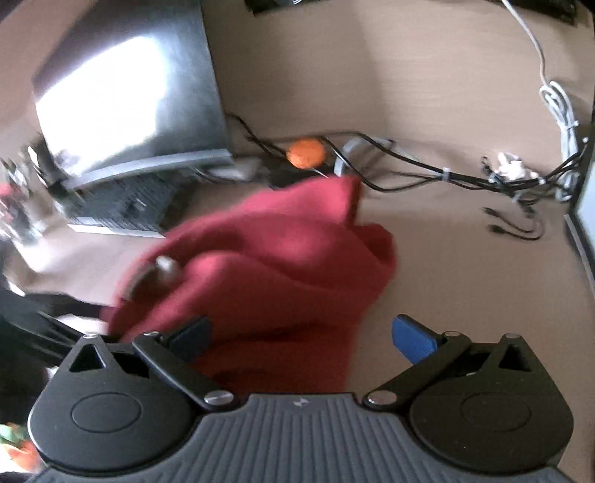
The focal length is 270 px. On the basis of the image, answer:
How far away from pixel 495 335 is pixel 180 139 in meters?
0.500

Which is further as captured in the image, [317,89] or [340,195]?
[317,89]

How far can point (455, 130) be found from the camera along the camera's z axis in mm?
347

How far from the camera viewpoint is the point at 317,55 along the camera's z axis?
346mm

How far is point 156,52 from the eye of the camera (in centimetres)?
30.1

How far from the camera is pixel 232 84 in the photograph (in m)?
0.426

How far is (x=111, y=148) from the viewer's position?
1.482 ft

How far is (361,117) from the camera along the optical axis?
395 millimetres

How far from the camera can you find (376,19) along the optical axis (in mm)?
273

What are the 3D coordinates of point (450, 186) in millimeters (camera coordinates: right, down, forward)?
(222, -98, 378)

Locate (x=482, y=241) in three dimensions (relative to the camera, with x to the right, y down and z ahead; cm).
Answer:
(22.2, -1.2, 30.0)

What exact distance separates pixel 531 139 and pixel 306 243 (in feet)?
1.259

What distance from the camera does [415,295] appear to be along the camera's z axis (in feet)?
0.895

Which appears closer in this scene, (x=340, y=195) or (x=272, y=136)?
(x=340, y=195)

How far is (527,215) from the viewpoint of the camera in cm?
30.5

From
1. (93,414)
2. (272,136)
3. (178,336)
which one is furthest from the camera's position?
(272,136)

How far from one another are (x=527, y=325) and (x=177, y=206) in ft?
1.823

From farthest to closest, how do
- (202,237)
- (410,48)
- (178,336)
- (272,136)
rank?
1. (272,136)
2. (410,48)
3. (202,237)
4. (178,336)

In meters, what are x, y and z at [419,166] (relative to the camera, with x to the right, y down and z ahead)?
(0.176, -0.129, 0.390)

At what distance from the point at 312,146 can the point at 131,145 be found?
346mm

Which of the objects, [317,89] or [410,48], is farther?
[317,89]

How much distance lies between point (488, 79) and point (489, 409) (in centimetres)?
41.3
